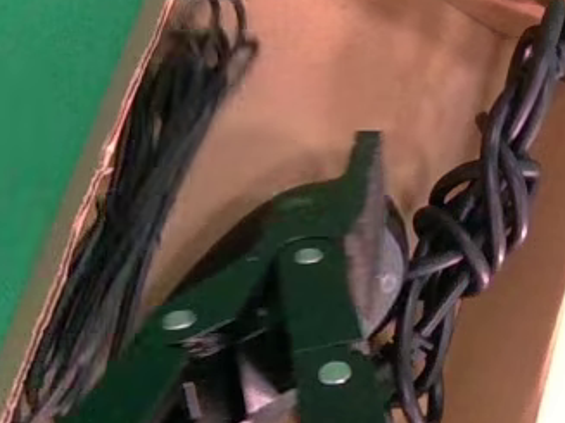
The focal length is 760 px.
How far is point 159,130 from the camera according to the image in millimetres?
262

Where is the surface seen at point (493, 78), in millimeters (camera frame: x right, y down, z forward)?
(95, -61, 332)

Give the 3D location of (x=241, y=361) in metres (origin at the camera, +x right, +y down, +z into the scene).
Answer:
(-0.005, 0.021, 0.112)

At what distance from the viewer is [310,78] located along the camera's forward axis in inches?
11.65

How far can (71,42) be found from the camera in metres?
0.258

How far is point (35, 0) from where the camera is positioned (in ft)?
0.827

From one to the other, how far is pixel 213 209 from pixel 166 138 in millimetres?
35

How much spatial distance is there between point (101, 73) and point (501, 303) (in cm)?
17.2

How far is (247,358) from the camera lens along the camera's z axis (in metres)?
0.112

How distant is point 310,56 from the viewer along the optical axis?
295 millimetres

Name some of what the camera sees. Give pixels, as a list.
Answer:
- box [292, 37]
- bundled power cord [463, 246]
- mouse [391, 282]

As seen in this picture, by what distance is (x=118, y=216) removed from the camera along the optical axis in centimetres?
25.8

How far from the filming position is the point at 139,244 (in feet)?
0.851
